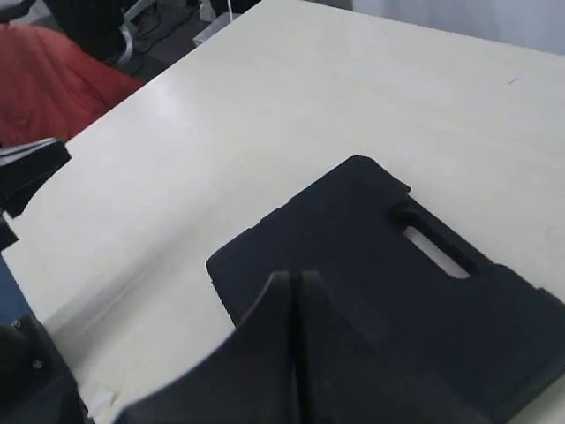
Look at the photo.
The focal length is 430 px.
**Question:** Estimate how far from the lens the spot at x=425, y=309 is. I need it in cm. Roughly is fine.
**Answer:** 38 centimetres.

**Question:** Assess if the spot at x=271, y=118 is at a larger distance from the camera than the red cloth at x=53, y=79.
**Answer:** nope

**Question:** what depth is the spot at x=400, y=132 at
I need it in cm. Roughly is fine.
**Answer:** Close to 59 centimetres.

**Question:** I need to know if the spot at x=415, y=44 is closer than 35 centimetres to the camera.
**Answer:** nope

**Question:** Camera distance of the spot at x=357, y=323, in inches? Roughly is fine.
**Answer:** 15 inches, roughly.

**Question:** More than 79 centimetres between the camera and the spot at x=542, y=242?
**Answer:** nope

